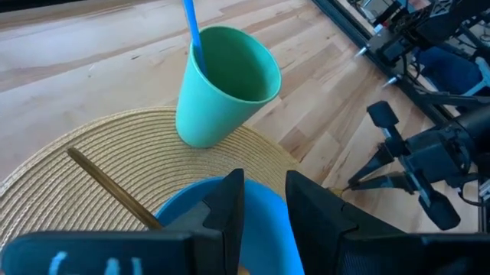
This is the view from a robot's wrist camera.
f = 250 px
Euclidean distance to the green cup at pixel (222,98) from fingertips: 106 millimeters
